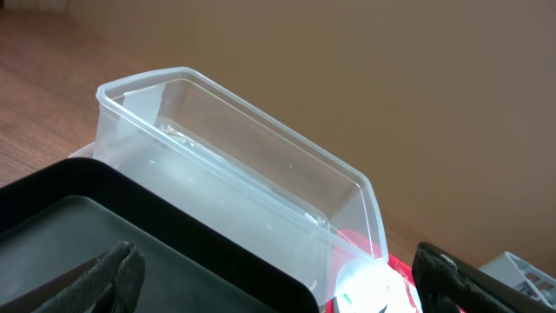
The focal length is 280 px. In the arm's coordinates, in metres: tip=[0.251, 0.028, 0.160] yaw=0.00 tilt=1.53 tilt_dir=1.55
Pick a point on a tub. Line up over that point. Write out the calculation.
Tub: pixel (252, 174)
Where the gripper would land: below the picture
Offset right in the picture ≈ 0.043 m
Offset up in the picture ≈ 0.309 m
Picture right, in the arm's axes = (cos(yaw), sin(yaw)) = (cos(0.00), sin(0.00)) = (1.000, 0.000)
Picture up, in the arm's axes = (-sin(yaw), cos(yaw)) = (0.000, 1.000)
Move = offset right * picture right + offset up * picture up = 0.043 * (1.000, 0.000) + 0.309 * (0.000, 1.000) = (0.043, 0.309) m
Goal = tip + move = (0.251, 0.028) + (0.043, 0.309) = (0.294, 0.337) m
Distance to move = sqrt(0.043^2 + 0.309^2) = 0.312 m
Already lined up (within 0.02 m)? 0.312 >= 0.02, so no
